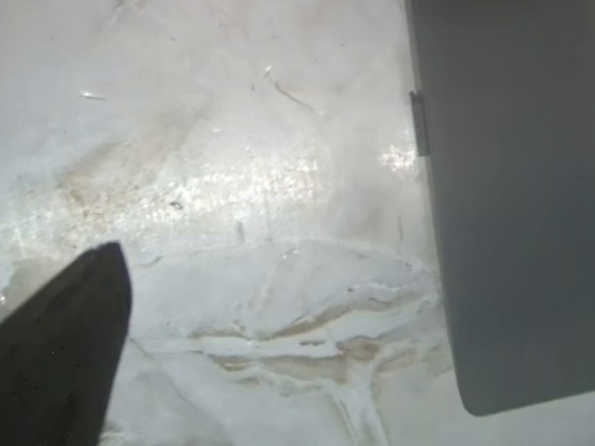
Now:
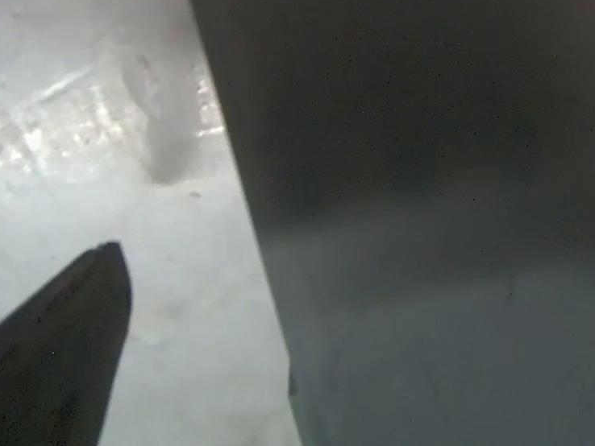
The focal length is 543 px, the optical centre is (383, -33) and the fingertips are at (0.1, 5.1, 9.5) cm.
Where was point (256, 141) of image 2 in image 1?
out of view
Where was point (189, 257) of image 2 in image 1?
[353, 46]
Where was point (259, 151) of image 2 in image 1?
out of view
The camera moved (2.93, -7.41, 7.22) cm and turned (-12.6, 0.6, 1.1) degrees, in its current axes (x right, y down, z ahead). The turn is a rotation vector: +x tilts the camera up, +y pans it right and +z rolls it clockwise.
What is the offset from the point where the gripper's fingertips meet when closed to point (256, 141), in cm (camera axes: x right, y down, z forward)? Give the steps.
In image 1: out of view, so can't triangulate
Estimated depth ≈ 8.0 cm
Right of the camera ≈ -1.9 cm
Down from the camera ≈ 2.4 cm
From the fingertips = (right, down, depth) - fingertips = (-1.9, 2.4, 8.0) - (0.1, 5.1, 9.5) = (-2.0, -2.7, -1.5) cm
Would the fingertips close on that exact spot? no
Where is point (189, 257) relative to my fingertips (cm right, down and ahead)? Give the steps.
In image 1: (353, 46)
Lens distortion: small
Without the rotation = (353, 46) rotated by (12.6, -0.6, -1.1) degrees = (348, -73)
Parallax in y = -73 - 257 = -330 px
Pixels from centre = -73 - (-33) = -40 px
Depth = (focal length · move down - pixels from centre · move ahead) / parallax = (543 · (-7.41) - (-40) · 7.22) / (-330) = (-4023.63 - (-288.8)) / (-330) = -3734.83 / (-330) = 11.3 cm
Right of the camera ≈ -4.0 cm
Down from the camera ≈ 5.6 cm
From the fingertips = (right, down, depth) - fingertips = (-4.0, 5.6, 11.3) - (0.1, 5.1, 9.5) = (-4.1, 0.5, 1.8) cm
Would the fingertips close on that exact spot? maybe
